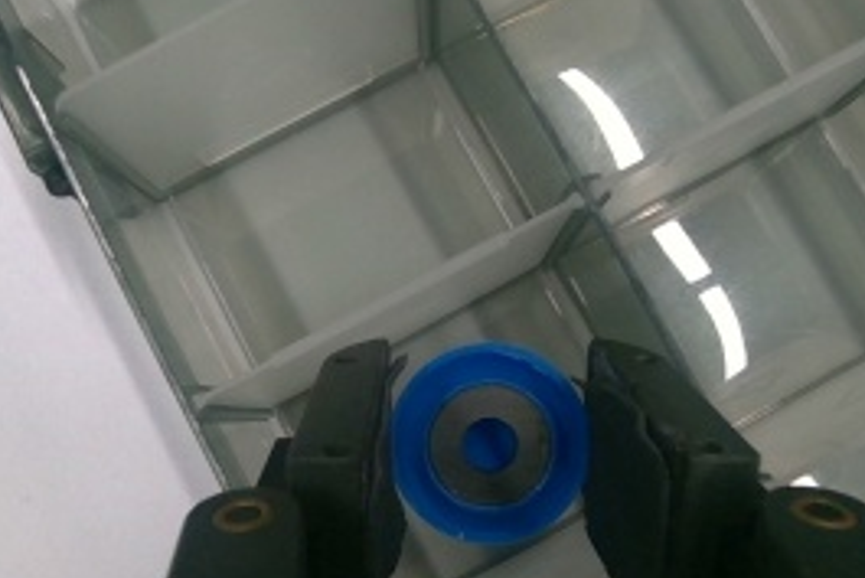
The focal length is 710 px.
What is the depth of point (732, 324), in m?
0.141
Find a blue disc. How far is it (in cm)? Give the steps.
Location: (491, 370)
Edge pixels: (489, 344), (489, 540)
Apparent size = 540 - 344 = 196 px
Real size ≈ 2.6 cm
Distance from the camera = focal length · real size / apparent size = 710 · 2.6 / 196 = 9.4 cm
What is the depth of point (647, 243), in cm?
14.2
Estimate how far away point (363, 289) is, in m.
0.142
